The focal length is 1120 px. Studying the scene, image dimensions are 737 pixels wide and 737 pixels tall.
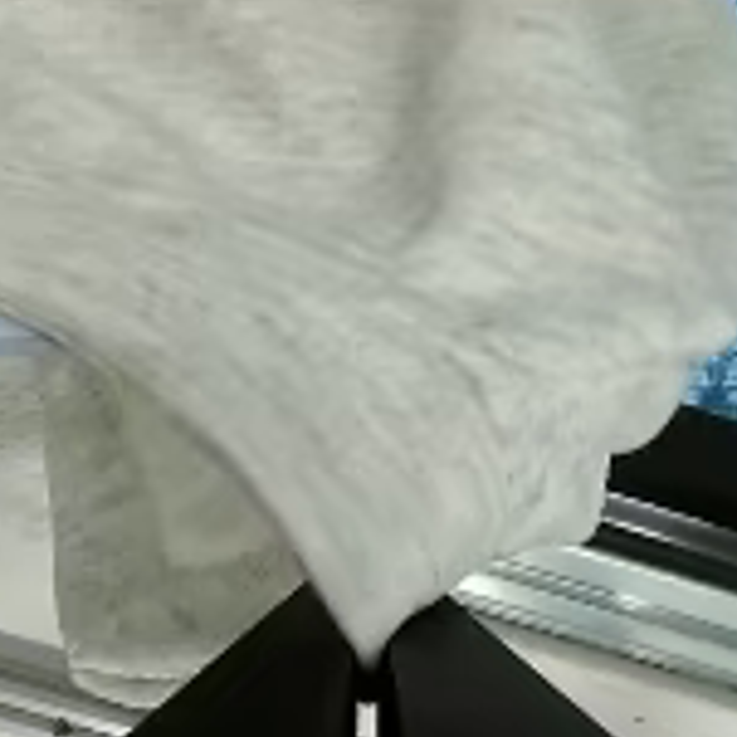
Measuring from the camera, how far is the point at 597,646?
440 mm

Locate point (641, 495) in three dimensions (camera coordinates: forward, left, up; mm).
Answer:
(422, -104, -48)

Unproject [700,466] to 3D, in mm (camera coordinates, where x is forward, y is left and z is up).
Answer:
(417, -124, -37)

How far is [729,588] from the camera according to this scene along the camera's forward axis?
1.410 ft

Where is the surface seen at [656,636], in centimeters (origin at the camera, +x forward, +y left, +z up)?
(43.8, -11.4, -10.7)

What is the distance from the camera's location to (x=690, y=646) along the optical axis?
1.437 ft

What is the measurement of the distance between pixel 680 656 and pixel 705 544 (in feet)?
0.163

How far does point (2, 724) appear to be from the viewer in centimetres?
45.0

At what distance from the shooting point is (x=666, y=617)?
0.435 metres

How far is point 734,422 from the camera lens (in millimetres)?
411

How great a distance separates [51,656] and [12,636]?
1.8 cm

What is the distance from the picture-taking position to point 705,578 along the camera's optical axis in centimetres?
42.9

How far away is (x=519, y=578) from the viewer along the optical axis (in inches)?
17.13

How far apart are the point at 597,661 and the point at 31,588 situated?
0.229 m

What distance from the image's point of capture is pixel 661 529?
0.425 m
